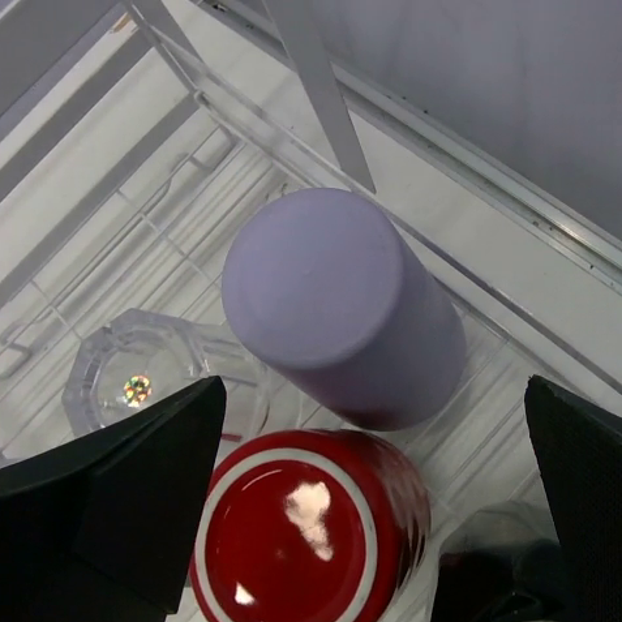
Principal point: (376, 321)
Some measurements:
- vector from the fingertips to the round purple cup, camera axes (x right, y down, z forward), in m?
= [-0.009, -0.022, 0.005]
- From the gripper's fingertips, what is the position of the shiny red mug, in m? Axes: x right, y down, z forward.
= [-0.023, 0.060, 0.032]
